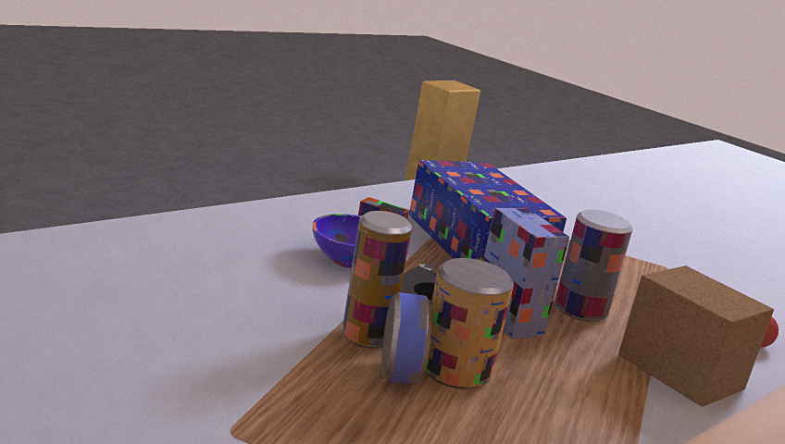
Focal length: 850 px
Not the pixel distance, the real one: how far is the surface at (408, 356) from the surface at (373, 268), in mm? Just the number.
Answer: 104
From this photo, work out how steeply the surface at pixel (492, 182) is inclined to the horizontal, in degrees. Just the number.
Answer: 0
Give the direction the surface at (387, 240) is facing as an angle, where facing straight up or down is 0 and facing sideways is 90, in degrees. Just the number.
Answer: 90
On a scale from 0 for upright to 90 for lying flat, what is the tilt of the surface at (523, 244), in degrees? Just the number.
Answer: 0
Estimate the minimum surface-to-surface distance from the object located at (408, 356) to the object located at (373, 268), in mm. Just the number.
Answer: 6
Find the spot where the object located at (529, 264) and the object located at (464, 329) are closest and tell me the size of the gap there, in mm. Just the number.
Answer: 72
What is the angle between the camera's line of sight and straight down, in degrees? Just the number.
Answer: 69
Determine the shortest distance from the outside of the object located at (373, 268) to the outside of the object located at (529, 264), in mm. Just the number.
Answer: 137
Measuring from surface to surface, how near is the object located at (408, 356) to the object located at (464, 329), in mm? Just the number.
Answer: 4
